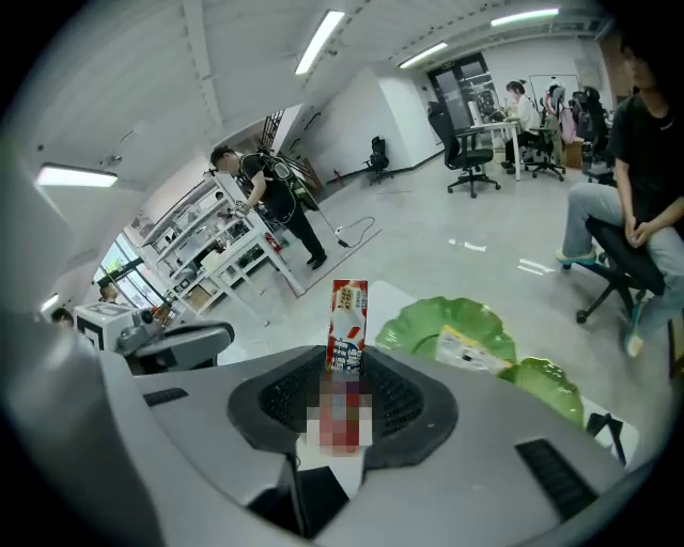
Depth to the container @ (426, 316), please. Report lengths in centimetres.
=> Estimated at 20.5 centimetres.
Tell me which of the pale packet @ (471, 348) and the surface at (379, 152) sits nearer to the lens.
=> The closer one is the pale packet @ (471, 348).
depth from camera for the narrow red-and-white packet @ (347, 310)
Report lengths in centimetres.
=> Looks like 10.9 centimetres.
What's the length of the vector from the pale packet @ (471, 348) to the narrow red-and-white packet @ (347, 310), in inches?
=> Around 5.8 inches, point to point.
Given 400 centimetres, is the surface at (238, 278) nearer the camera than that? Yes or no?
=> yes
